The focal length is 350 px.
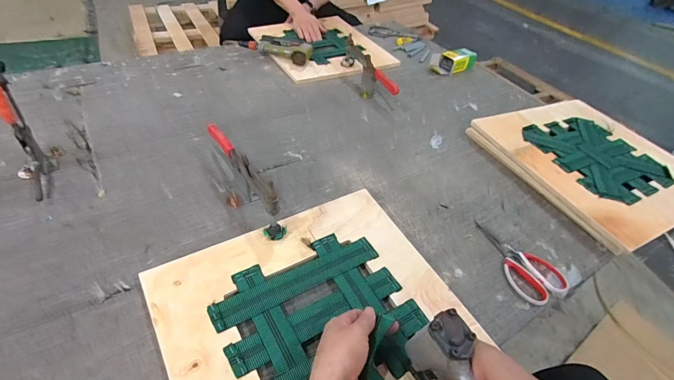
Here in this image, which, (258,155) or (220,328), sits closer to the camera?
(220,328)

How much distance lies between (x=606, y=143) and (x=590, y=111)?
0.437 ft

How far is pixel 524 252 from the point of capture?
67.0 centimetres

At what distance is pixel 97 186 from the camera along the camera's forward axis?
685 millimetres

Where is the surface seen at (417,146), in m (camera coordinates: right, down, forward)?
(0.208, -0.111, 0.887)

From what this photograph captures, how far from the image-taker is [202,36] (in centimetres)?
222.9

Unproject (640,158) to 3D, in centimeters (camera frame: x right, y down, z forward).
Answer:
(74.1, -7.7, 84.3)

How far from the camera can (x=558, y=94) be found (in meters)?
2.15

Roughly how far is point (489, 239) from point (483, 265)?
0.07 metres

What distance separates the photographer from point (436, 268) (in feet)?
2.05

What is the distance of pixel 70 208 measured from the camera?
2.104ft

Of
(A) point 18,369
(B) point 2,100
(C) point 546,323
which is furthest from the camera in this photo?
(C) point 546,323

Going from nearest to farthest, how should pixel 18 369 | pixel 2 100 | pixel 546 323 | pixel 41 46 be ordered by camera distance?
pixel 18 369 < pixel 2 100 < pixel 546 323 < pixel 41 46

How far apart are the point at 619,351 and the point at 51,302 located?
146.7cm

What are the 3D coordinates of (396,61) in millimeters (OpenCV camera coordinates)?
(206, -446, 1200)

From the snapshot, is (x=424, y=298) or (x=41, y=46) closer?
(x=424, y=298)

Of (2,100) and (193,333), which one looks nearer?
(193,333)

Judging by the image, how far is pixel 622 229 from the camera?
66.8 centimetres

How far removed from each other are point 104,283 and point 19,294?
0.12 meters

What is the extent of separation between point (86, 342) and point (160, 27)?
246.3 centimetres

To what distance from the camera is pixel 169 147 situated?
0.78 metres

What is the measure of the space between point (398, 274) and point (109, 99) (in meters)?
0.86

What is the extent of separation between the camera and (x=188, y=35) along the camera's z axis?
222.1 cm
